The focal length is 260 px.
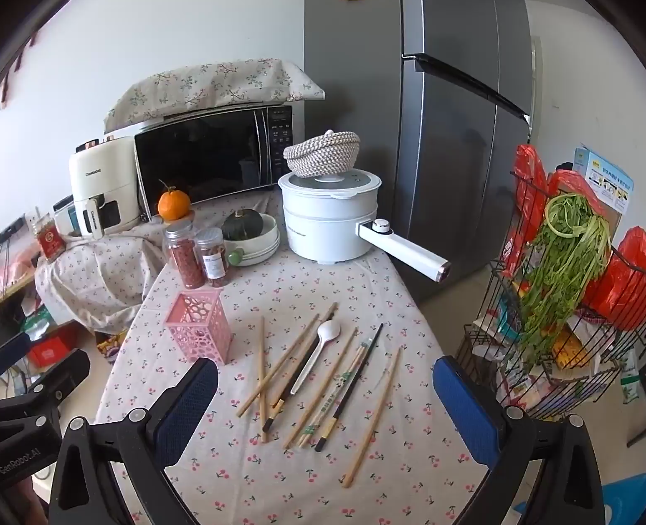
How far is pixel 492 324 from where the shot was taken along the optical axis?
45.6cm

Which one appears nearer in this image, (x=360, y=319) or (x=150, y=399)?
(x=150, y=399)

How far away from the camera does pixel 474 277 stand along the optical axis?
1.048 metres

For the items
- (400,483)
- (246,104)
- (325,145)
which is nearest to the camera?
(400,483)

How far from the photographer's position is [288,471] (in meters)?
0.225

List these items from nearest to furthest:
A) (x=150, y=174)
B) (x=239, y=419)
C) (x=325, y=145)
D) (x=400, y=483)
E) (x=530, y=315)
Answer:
(x=400, y=483) → (x=530, y=315) → (x=239, y=419) → (x=325, y=145) → (x=150, y=174)

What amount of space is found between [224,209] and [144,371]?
523mm

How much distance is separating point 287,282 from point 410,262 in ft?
0.834

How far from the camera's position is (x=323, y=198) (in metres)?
0.491

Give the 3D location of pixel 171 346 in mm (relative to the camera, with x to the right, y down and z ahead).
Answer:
(-274, 144, 387)

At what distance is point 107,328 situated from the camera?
59.1 centimetres

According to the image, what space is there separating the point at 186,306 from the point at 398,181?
0.567 m

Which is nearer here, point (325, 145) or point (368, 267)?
point (325, 145)

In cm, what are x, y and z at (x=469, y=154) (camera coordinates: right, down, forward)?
(43.8, -33.8, 64.2)

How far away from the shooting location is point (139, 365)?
342 mm

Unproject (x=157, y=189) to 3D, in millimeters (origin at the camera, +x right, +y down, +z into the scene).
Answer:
(-438, -203, 565)

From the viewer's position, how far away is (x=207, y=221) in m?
0.708

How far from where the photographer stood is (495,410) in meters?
0.060

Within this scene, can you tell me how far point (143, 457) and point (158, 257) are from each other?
2.479 ft

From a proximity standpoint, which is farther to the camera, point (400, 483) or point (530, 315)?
point (530, 315)

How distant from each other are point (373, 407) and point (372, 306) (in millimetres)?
208

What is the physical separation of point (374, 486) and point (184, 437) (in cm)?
25.9

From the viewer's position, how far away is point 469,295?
94.2 cm
